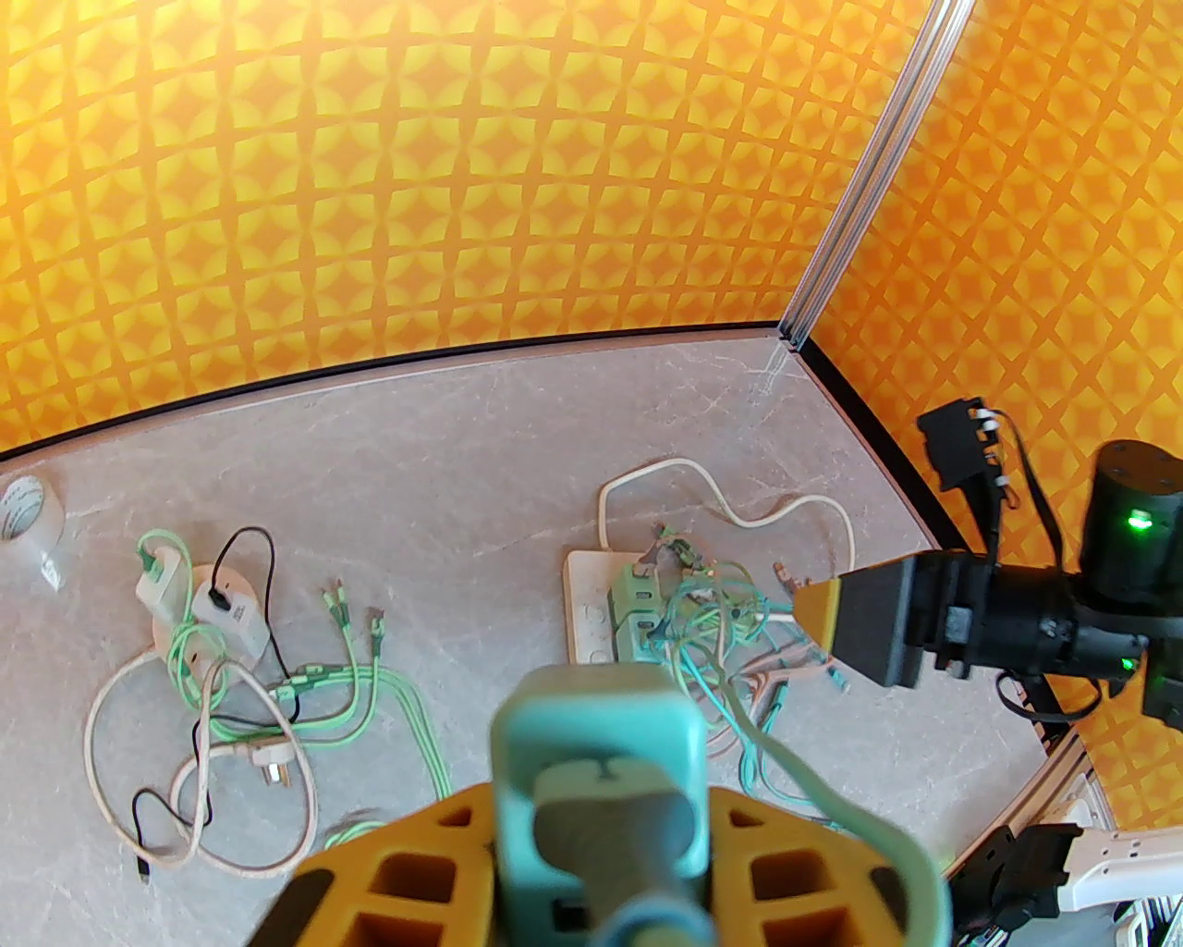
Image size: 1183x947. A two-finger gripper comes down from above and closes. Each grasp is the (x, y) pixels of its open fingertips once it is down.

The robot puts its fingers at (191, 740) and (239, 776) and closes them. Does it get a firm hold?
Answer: Yes

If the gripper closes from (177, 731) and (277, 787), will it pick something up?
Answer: Yes

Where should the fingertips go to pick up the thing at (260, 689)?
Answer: [[189, 735], [290, 776]]

